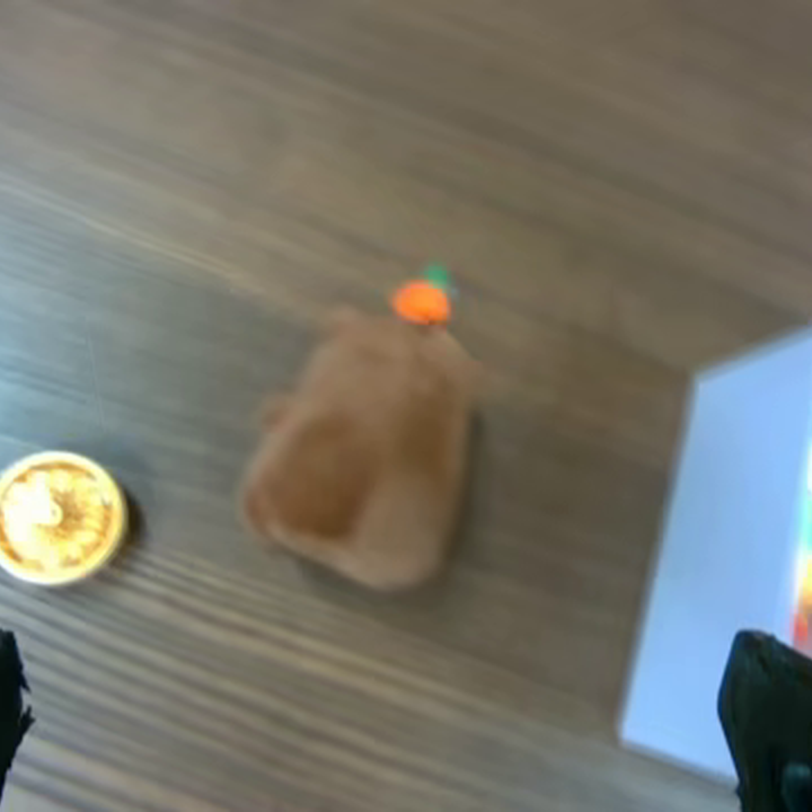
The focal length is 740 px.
Question: Which way should the end effector shift to line up with the orange ball, left or right?
Answer: right

Question: Which way should the end effector shift to line up with the yellow ridged disc, left or right?
Answer: left

Question: For alignment with the brown plush, what lateral step should the arm take? Use millimeters. Positive means left.
Answer: +7

